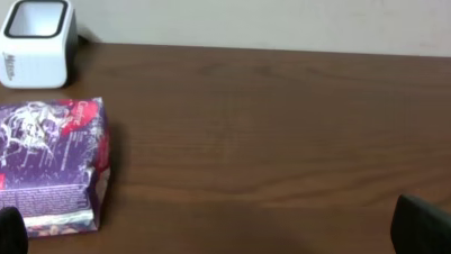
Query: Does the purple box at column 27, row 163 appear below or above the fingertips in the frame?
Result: In the frame, the purple box at column 27, row 163 is above the fingertips.
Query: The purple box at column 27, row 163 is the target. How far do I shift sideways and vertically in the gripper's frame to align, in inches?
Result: The gripper should go 5.1 in to the left and 3.2 in down.
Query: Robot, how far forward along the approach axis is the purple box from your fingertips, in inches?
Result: 6.0 in more.
